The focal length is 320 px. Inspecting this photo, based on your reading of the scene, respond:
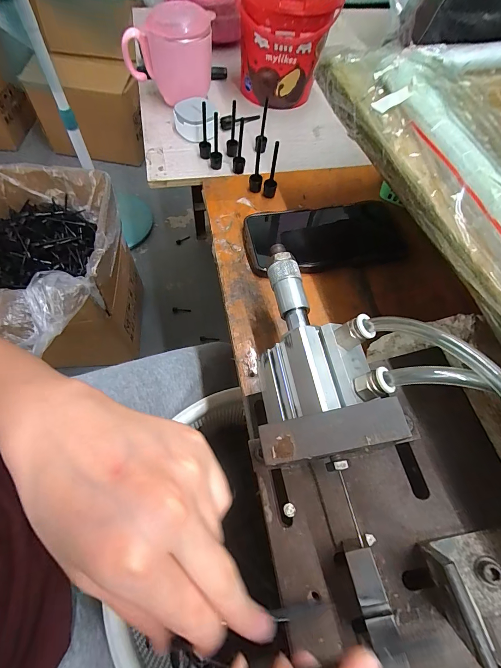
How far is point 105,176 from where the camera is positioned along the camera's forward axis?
73.0cm

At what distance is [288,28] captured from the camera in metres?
0.369

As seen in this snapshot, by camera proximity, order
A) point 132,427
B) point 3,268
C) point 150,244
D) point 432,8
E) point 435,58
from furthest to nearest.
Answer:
point 150,244 → point 3,268 → point 432,8 → point 435,58 → point 132,427

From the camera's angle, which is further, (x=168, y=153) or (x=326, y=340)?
(x=168, y=153)

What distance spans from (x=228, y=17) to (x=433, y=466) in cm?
64.5

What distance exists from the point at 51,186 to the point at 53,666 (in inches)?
34.29

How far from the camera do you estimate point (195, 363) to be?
0.469 metres

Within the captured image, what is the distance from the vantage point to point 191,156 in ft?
1.306

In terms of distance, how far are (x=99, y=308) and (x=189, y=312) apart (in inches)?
16.94

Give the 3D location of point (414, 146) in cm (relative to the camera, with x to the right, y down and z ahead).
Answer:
(10.7, -12.4, 20.7)

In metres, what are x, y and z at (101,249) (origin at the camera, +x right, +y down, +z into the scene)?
(-0.304, -0.173, 0.632)

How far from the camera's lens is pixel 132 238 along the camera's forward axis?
1.145 meters

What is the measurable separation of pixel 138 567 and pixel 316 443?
88 millimetres

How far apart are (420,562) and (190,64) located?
0.571 meters

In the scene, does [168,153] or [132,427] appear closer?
[132,427]

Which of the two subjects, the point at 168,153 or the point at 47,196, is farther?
the point at 47,196

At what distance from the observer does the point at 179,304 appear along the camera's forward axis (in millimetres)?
1111

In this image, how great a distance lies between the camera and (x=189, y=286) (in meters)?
1.141

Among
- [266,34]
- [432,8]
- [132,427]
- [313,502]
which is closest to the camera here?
[132,427]

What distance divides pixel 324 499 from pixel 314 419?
0.263 feet

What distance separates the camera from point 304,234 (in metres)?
0.480

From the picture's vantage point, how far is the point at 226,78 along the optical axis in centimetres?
47.9

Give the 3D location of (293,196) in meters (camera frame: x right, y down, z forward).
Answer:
(0.050, -0.164, 0.371)
